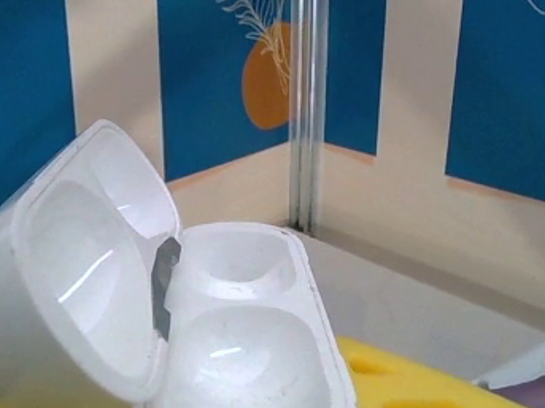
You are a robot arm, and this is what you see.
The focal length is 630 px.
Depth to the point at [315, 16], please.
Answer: ~920 mm.
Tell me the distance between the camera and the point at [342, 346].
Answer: ~83 mm.
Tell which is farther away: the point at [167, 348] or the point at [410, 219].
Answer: The point at [410, 219].
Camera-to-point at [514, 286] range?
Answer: ~853 mm.
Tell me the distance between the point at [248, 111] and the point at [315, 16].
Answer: ~177 mm.
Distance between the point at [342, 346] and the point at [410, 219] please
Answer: ~872 mm.
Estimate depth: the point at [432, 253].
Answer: ~924 mm.
